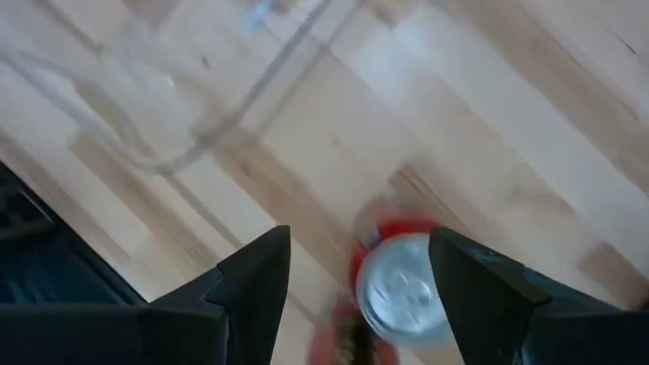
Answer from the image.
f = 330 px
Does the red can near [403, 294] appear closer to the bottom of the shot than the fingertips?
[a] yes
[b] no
a
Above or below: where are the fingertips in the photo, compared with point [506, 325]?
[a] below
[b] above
b
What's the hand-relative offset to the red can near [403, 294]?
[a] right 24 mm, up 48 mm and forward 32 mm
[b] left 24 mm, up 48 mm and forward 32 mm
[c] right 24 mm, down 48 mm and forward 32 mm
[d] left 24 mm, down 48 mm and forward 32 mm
c
